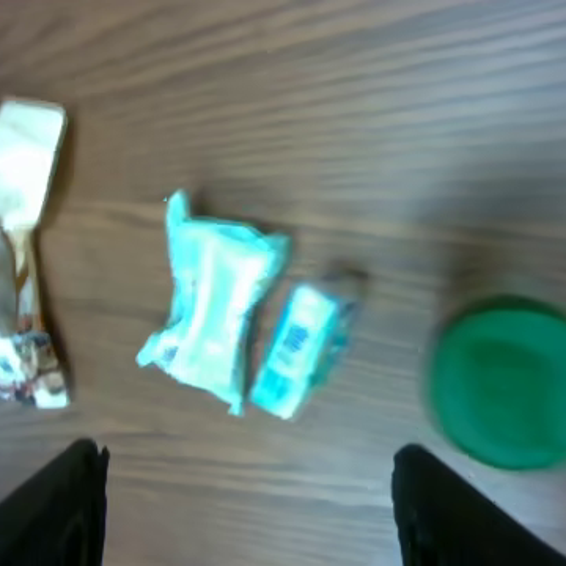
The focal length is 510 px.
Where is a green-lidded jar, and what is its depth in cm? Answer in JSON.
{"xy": [521, 390], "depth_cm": 18.9}
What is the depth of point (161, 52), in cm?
31.1
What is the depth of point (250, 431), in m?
0.34
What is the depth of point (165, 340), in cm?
31.7
